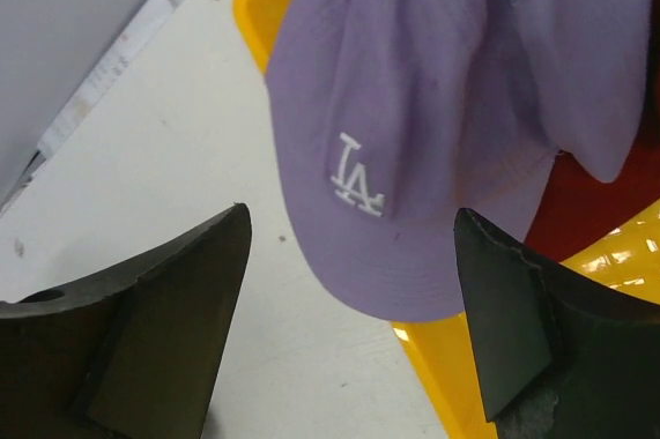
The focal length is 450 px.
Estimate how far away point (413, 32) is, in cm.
17.3
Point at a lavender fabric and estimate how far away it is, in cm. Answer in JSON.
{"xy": [464, 39], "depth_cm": 16.6}
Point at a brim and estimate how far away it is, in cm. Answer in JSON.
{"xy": [391, 270], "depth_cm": 26.6}
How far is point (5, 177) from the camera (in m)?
0.599
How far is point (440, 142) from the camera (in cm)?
19.5
